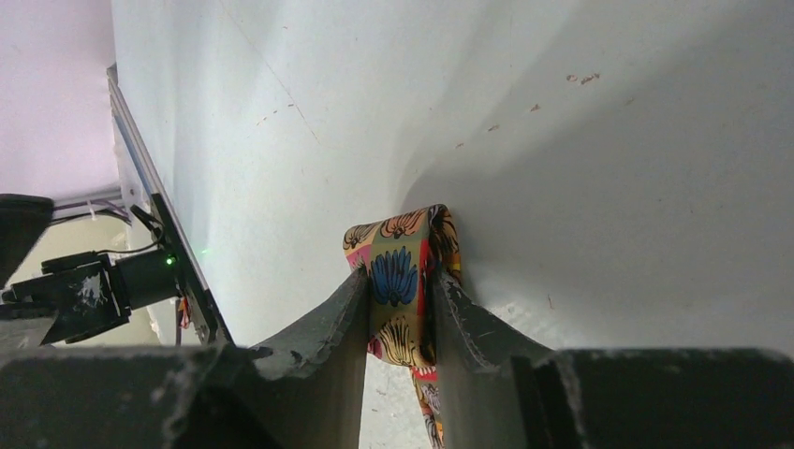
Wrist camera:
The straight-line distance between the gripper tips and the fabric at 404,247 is 1.9 centimetres.
